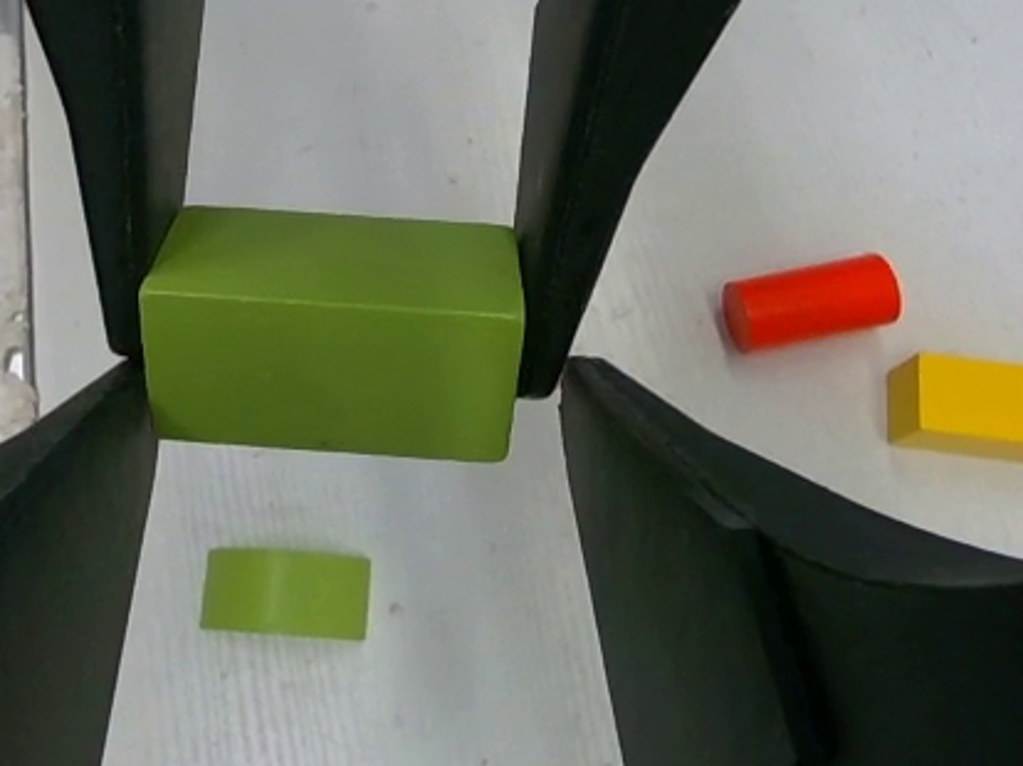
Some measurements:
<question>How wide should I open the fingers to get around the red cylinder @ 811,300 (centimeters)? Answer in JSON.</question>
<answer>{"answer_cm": 2.3}</answer>
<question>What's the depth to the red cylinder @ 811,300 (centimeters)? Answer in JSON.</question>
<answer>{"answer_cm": 31.5}</answer>
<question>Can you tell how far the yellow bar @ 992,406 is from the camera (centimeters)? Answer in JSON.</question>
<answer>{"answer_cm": 29.4}</answer>
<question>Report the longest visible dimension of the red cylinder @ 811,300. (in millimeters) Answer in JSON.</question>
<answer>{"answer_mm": 56}</answer>
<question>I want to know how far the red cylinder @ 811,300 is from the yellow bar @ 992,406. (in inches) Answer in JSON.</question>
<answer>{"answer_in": 2.4}</answer>
